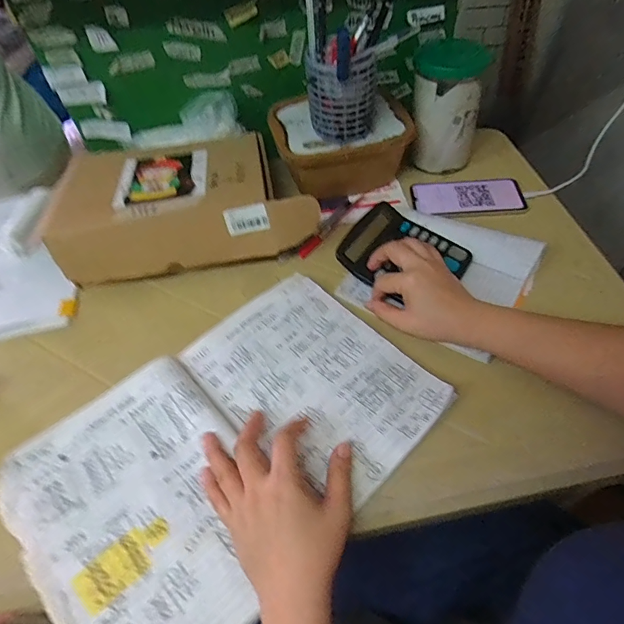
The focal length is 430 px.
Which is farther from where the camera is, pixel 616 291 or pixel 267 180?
pixel 267 180

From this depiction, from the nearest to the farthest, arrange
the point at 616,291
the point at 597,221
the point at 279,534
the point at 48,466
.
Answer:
1. the point at 279,534
2. the point at 48,466
3. the point at 616,291
4. the point at 597,221

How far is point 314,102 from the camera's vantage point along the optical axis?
558mm

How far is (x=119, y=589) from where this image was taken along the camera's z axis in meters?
0.37

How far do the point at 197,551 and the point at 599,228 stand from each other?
135.3 centimetres

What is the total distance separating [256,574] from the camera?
1.130ft

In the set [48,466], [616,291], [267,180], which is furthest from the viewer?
[267,180]

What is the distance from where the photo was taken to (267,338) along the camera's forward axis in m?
0.49

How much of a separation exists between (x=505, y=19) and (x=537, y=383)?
4.999 ft

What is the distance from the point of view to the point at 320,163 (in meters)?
0.57

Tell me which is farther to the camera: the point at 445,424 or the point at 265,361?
the point at 265,361

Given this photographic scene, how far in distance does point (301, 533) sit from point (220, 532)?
8.6cm

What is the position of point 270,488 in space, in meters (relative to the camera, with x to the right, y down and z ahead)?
(-0.033, 0.143, 0.355)

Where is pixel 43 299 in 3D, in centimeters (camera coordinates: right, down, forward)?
(-33.8, -1.6, 57.5)

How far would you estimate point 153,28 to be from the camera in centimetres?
60.4

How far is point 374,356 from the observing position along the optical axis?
1.528ft

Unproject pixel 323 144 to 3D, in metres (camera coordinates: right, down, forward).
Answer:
(0.017, -0.233, 0.594)

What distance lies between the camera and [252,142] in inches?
24.69

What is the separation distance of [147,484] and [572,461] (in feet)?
1.29

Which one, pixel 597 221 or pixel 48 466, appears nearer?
pixel 48 466

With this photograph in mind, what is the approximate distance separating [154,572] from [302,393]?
196 mm

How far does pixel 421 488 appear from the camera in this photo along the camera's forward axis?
1.296 feet

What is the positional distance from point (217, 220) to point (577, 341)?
0.42m
